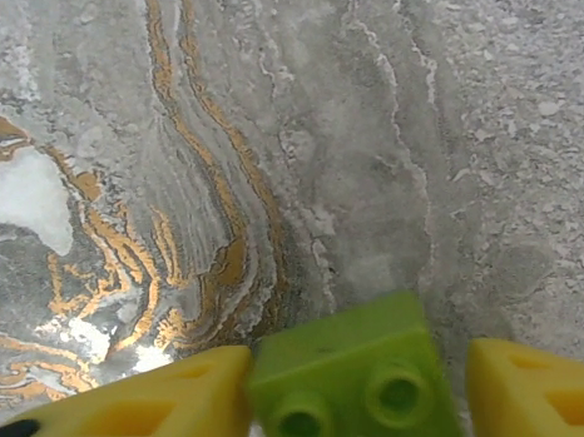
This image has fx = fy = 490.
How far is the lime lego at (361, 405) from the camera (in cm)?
7.7
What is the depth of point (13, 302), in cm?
9.6
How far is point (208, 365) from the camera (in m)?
0.081
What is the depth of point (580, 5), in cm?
9.2
